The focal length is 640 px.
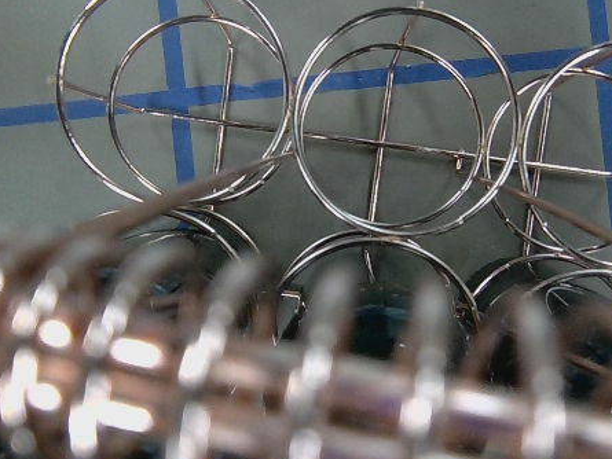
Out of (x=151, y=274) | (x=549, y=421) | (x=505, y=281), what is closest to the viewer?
(x=549, y=421)

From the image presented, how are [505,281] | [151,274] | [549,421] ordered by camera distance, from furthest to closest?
[505,281]
[151,274]
[549,421]

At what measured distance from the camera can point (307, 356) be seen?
0.126m

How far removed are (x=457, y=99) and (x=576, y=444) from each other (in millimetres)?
257

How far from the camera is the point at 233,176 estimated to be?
0.345 metres

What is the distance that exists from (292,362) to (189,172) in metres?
0.238

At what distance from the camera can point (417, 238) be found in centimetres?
34.5

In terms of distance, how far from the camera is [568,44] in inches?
13.35

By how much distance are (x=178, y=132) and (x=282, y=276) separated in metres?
0.097

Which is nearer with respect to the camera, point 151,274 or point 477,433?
point 477,433

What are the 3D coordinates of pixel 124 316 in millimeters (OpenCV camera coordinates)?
(-37, 18, 135)

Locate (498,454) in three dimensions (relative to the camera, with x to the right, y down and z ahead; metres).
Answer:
(0.037, 0.043, 0.119)

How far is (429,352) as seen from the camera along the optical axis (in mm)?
120

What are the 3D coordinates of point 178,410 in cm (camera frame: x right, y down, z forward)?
(-2.5, 3.5, 12.8)

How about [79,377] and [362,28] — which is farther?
[362,28]

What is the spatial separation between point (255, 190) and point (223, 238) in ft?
0.104

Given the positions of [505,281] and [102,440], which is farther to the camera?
[505,281]

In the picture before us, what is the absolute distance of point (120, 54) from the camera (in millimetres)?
351

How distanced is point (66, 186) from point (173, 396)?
25.6cm

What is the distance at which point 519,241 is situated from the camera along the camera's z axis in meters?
0.345

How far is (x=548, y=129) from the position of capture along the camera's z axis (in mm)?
343

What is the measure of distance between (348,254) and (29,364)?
232 mm

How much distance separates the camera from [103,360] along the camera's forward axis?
0.433 ft
